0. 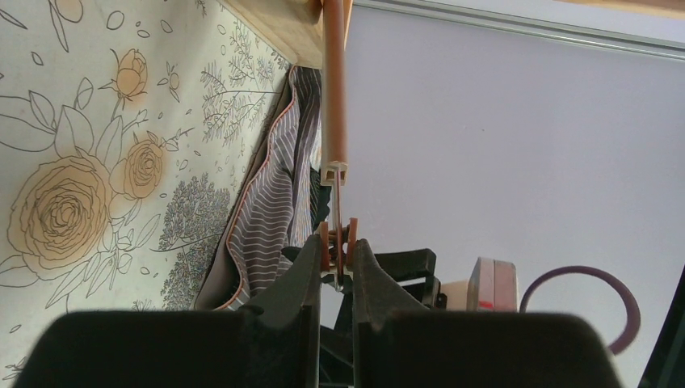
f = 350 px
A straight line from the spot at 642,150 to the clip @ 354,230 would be 40 in long.
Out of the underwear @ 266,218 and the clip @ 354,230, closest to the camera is the clip.
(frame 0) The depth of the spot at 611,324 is 35 in.
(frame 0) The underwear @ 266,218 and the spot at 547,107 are 33 in apart.
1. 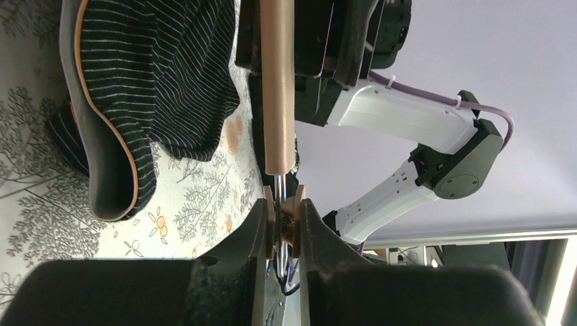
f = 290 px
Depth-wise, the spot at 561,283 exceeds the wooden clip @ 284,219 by 80 in.
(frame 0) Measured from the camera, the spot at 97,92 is 5 in away.
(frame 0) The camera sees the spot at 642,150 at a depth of 33 in.
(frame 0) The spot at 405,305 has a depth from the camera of 3 in.
